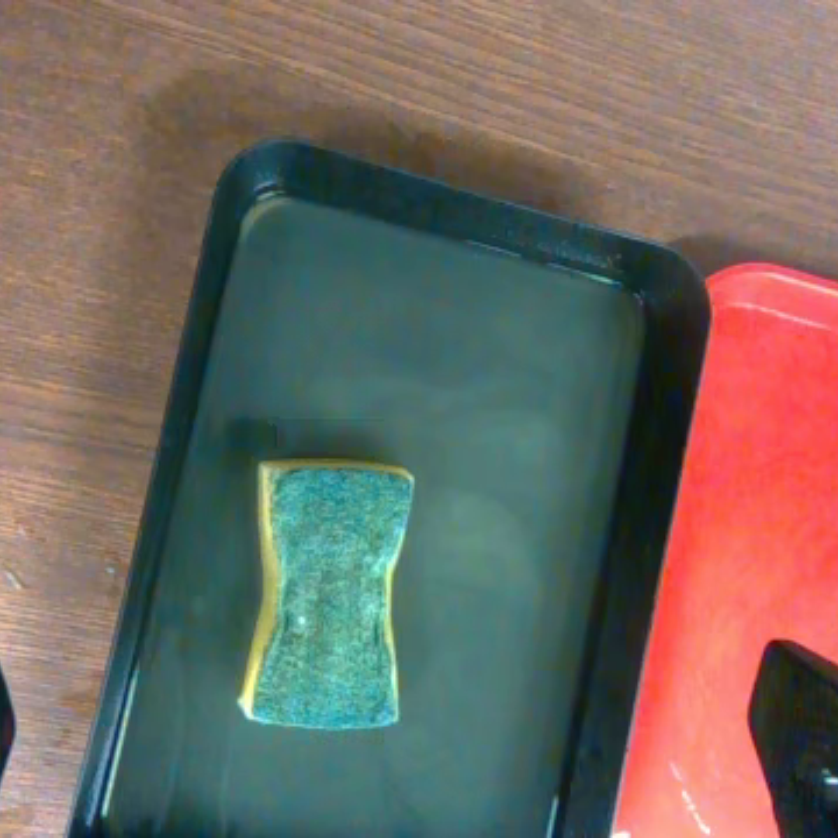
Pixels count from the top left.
[request] Does the red tray located at (832,538) have to move left or right to be centred horizontally in the picture?
[reply] left
[request] How must the red tray located at (832,538) translate in the camera frame (left/right, up/down, forward/back) to arrive where the sponge located at (334,501) is?
[reply] left: 22 centimeters; up: 2 centimeters; back: 7 centimeters
[request] Is the sponge located at (334,501) too big across to fit between gripper fingers set to 7 centimeters?
[reply] no
